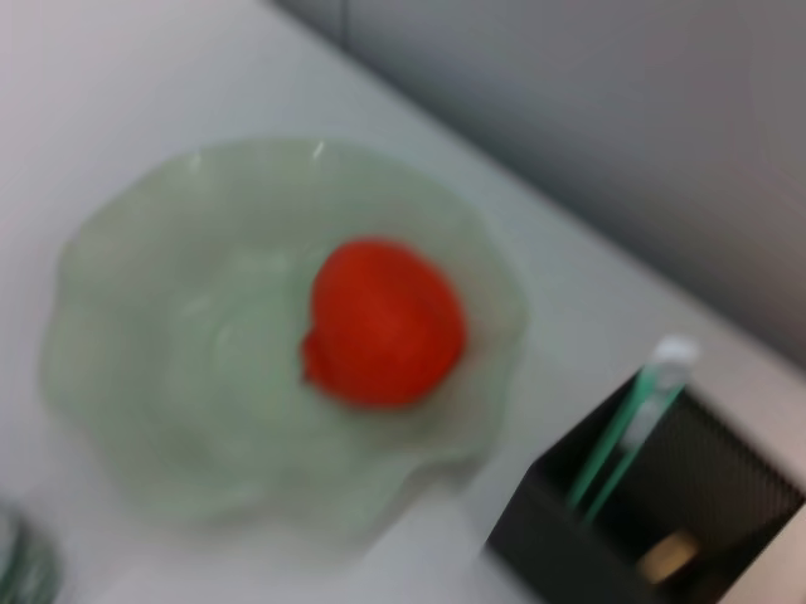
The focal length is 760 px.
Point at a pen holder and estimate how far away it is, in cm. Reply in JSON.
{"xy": [704, 502], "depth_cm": 31.7}
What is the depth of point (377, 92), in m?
0.514
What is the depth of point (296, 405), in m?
0.383
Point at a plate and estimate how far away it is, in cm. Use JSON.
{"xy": [139, 379], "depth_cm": 36.6}
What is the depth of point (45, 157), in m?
0.458
